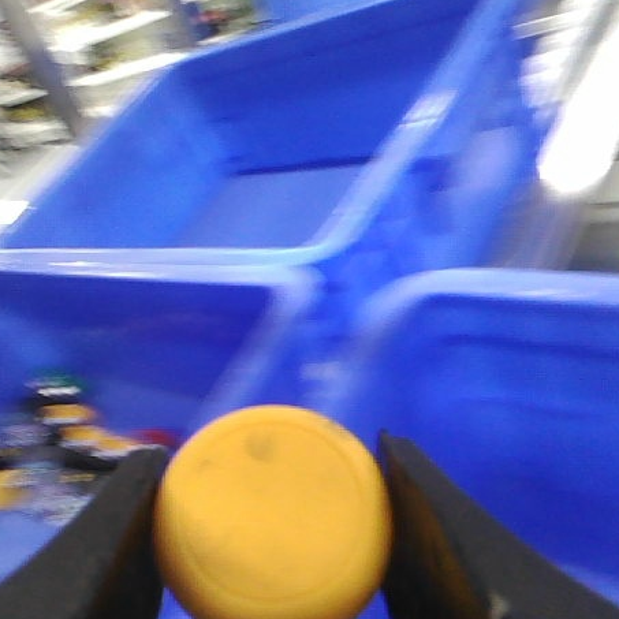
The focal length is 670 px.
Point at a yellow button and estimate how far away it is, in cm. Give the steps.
Location: (272, 529)
Edges: (155, 528), (390, 528)
Size in pixels = 390 - 155 = 235 px
True size ≈ 3.4 cm
Depth = focal length * true size / size in pixels = 670 * 3.4 / 235 = 9.7 cm
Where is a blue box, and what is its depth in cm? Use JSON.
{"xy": [543, 386], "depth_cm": 30.3}
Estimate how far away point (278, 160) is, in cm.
74.9
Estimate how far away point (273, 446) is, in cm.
10.1
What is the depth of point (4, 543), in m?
0.532
